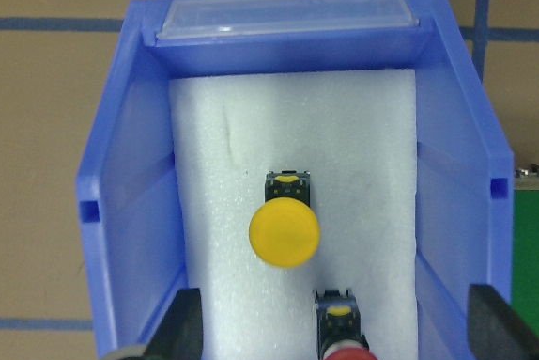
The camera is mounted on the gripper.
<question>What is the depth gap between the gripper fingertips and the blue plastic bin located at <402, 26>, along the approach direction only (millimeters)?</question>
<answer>Around 112mm.</answer>
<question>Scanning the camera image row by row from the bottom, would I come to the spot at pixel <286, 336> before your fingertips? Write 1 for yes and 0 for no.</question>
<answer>1.</answer>
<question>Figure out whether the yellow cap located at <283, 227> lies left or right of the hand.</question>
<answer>Left.</answer>
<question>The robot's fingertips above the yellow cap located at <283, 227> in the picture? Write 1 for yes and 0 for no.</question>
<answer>0.</answer>
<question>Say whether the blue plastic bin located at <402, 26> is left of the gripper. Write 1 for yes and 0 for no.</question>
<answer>0</answer>
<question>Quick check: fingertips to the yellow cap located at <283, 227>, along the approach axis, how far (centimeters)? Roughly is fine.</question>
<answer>Around 7cm.</answer>
